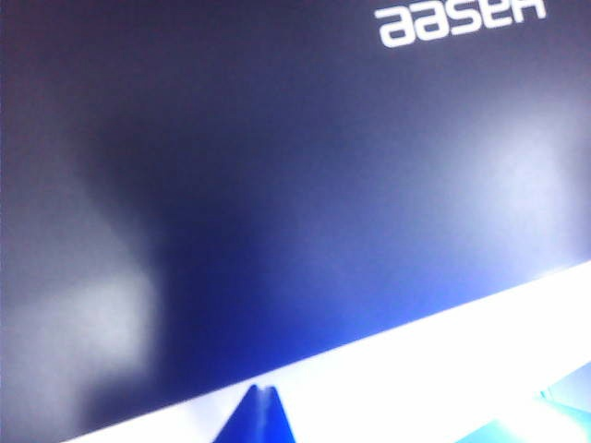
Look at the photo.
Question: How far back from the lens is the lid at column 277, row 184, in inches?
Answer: 3.6 inches

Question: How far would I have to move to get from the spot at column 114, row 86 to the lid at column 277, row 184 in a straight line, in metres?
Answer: 0.038 metres

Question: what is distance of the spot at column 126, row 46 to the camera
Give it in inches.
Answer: 3.4 inches

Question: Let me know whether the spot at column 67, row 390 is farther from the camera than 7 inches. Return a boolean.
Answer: false

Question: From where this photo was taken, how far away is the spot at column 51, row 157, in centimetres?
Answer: 8.3 centimetres

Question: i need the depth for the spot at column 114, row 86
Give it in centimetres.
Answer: 8.5 centimetres

